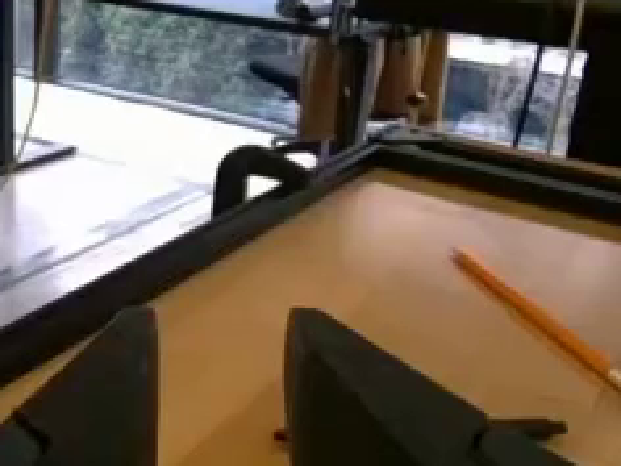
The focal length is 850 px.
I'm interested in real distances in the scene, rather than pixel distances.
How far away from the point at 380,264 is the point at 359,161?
0.203 metres

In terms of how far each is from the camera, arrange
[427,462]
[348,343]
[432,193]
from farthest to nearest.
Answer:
[432,193], [348,343], [427,462]

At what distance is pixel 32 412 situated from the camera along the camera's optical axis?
0.072m

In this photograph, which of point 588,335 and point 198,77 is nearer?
point 588,335

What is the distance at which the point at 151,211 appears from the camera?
3000mm

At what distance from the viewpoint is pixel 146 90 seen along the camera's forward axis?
4125mm

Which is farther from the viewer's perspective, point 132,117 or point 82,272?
point 132,117

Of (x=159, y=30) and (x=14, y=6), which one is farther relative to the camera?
(x=159, y=30)

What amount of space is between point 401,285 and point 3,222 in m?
2.430

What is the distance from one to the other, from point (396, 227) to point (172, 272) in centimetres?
21.7

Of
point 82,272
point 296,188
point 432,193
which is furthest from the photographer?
point 82,272

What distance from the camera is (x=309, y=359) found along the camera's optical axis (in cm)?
9.5

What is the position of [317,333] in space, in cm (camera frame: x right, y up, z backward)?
(0.0, -1.1, -10.1)

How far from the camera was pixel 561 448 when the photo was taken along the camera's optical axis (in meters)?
0.440

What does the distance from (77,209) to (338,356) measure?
2.970 metres

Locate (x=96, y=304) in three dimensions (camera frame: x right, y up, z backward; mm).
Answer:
(-123, -41, -479)

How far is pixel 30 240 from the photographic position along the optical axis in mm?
2655

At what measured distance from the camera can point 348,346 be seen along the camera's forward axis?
9.7 cm

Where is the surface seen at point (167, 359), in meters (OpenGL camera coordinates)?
(-0.078, -0.068, -0.457)

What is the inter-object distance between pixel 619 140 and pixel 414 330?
67.3 cm

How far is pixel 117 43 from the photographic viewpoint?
410.3cm

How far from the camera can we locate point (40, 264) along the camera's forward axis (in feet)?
8.213

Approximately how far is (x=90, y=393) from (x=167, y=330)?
0.418 m
